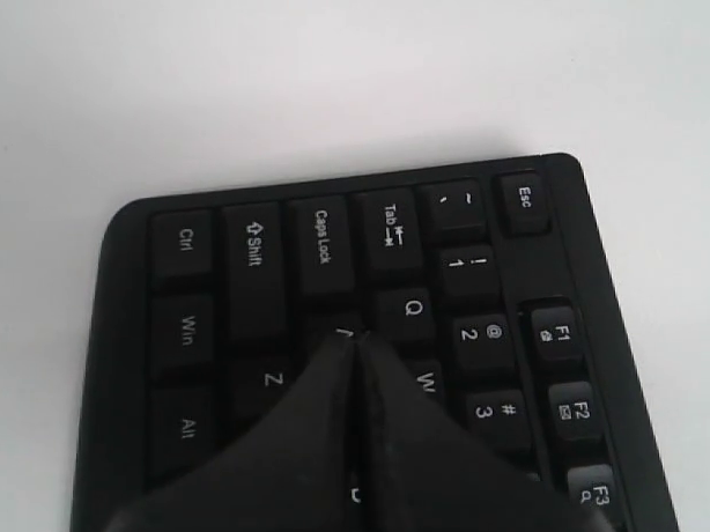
If I'm looking through this camera, how far away is the point at (283, 451)? (Unit: centimeters)

The point at (283, 451) sits about 7.1 cm away.

Tell me the distance from the viewpoint to the point at (338, 325). (Unit: centimeters)

Looks like 14.5 cm.

Find the depth of the point at (112, 349). (Unit: centimeters)

Depth: 14.7 cm.

What's the distance from my viewpoint to the point at (177, 133)? (Unit: centimeters)

Roughly 18.3 cm.

what is the distance from camera to the point at (59, 238) minus the distance to the point at (529, 377)
(Unit: centimeters)

2.9 cm farther.

Say the depth of the point at (368, 51). (Unit: centimeters)

19.4 cm.

